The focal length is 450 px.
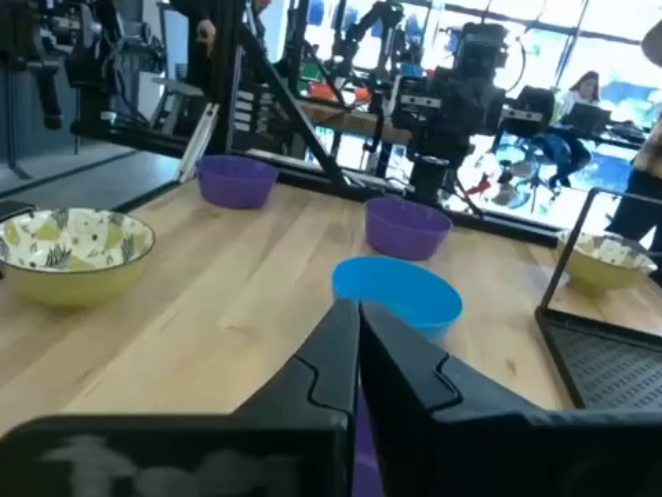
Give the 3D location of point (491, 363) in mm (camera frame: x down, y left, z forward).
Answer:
(102, -143, 400)

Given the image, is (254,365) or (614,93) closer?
(254,365)

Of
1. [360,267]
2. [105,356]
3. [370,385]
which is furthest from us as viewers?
[360,267]

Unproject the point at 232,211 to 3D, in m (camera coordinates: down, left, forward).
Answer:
(-0.050, 0.135, 0.613)

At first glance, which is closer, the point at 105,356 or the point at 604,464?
the point at 604,464

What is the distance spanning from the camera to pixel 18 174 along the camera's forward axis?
2.737 meters

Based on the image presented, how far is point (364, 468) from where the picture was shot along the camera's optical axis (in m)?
0.269

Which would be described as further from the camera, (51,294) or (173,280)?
(173,280)

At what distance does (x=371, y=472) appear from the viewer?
267 millimetres

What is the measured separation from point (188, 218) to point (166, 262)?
0.125 metres

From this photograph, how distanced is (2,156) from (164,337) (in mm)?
3058

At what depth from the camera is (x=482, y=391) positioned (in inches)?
2.51

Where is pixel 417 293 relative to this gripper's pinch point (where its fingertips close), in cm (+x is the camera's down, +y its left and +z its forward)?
(2.6, -7.5, 33.2)

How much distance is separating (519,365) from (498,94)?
33.5cm

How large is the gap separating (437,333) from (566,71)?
14.046 ft

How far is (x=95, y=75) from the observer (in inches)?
30.40

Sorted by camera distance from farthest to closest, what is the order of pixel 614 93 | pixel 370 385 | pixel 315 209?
1. pixel 614 93
2. pixel 315 209
3. pixel 370 385

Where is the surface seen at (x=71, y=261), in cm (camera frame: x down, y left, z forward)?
(1.2, 23.0, 39.2)

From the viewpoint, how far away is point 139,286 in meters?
0.404

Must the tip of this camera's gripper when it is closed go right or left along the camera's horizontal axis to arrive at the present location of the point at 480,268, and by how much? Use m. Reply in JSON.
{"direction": "right", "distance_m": 0.189}

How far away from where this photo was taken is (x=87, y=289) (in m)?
0.331

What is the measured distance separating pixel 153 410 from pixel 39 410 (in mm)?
65

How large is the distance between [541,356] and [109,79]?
80.1 centimetres

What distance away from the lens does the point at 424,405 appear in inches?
2.48

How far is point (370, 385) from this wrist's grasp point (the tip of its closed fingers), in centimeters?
2.0

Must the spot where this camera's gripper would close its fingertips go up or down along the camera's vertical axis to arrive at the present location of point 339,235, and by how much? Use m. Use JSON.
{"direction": "up", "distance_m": 0.036}

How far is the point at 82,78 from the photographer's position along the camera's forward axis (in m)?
0.775
